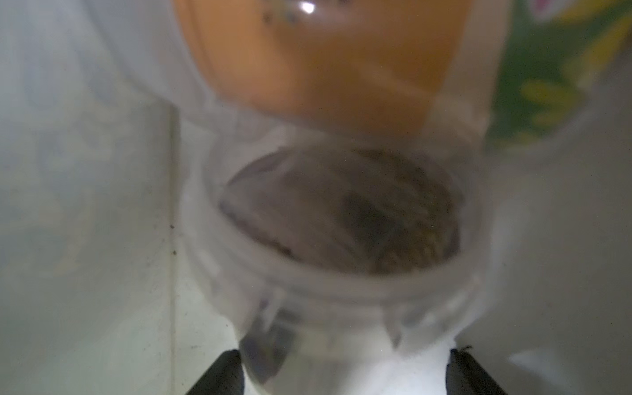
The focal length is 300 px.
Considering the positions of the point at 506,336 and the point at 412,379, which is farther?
the point at 412,379

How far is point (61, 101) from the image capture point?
3.30 inches

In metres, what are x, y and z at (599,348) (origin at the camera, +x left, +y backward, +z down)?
(-0.070, -0.067, 0.035)

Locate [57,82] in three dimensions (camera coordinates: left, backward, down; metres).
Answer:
(0.065, -0.083, -0.027)

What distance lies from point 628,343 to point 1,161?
154 mm

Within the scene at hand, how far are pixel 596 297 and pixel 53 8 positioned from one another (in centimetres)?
14.8

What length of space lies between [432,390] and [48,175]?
13.3cm

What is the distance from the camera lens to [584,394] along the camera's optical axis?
7.1 centimetres

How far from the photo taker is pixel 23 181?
3.28 inches

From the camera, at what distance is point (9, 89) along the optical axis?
7.7 centimetres

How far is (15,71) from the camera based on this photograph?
7.7cm

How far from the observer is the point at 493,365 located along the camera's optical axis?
8.8cm

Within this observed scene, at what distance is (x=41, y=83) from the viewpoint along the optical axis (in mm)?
81

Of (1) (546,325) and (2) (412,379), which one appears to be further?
(2) (412,379)

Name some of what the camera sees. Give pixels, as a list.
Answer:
- small clear seed jar (340, 223)

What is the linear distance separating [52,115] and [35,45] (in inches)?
0.59

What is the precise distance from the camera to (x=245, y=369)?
0.103m
